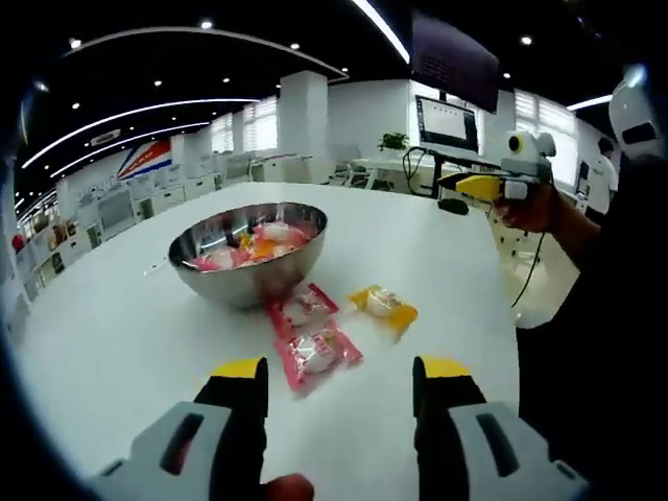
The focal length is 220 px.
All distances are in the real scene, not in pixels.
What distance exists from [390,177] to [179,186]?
2.503 m

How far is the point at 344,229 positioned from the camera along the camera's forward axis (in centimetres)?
46.5

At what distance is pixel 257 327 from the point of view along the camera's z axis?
223 mm

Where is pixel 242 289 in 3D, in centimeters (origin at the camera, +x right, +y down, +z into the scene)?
(-8.9, 3.2, 18.4)

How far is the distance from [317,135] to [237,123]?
3.044 m

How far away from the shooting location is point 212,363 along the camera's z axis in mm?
172

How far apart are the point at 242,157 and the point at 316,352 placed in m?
2.781

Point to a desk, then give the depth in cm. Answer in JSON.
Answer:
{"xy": [388, 164], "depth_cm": 201.0}

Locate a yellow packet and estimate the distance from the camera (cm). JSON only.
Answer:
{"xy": [384, 306], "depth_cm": 22.6}

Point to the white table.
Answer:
(126, 334)

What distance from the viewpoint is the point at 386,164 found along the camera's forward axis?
2017 millimetres

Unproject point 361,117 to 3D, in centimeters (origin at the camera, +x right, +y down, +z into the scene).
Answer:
(46.0, -307.9, 425.2)

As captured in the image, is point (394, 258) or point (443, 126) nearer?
point (394, 258)

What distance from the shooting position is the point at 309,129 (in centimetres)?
366.5

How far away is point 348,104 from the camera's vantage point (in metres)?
4.242

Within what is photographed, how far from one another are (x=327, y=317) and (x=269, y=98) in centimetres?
607.4

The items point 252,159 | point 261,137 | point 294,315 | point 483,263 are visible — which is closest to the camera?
point 294,315

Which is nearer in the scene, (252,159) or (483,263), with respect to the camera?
(483,263)

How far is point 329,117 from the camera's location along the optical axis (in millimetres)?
4549

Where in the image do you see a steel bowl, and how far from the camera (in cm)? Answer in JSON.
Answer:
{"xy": [248, 251], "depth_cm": 26.8}

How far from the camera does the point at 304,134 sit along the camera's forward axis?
3702mm
